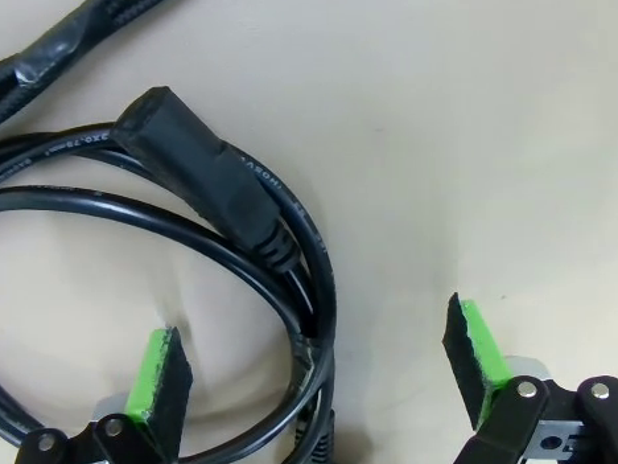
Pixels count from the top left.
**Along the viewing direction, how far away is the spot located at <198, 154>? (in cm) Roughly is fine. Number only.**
10

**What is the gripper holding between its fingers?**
Nothing.

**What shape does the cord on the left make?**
It is coiled into a rounded loop.

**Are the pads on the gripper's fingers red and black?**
No, they're green and black.

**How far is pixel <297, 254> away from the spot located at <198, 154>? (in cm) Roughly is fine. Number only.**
5

